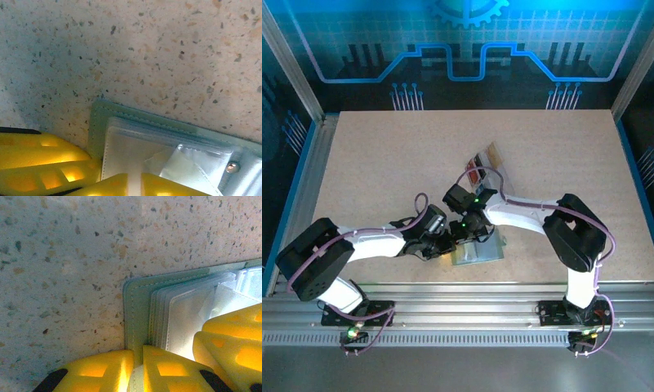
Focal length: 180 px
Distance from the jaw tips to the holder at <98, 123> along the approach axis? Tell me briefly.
Roughly 0.027 m ahead of the tips.
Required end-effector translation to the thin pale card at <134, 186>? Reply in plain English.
To get to the thin pale card at <134, 186>: 0.000 m to the right, 0.009 m down and 0.005 m forward.
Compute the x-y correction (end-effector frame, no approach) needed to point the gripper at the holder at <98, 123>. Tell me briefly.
Roughly 0.021 m to the left and 0.019 m up.
